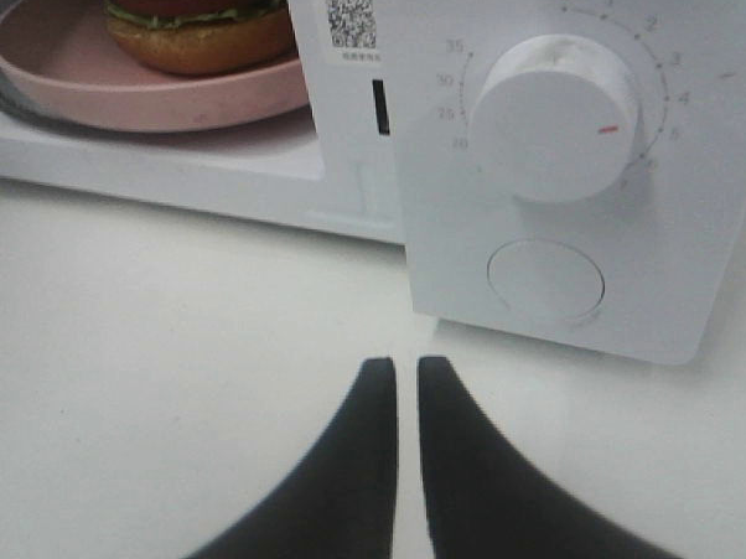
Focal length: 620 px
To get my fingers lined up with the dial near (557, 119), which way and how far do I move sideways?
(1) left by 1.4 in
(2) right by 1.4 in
2
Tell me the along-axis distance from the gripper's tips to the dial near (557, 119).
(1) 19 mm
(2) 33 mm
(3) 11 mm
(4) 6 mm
2
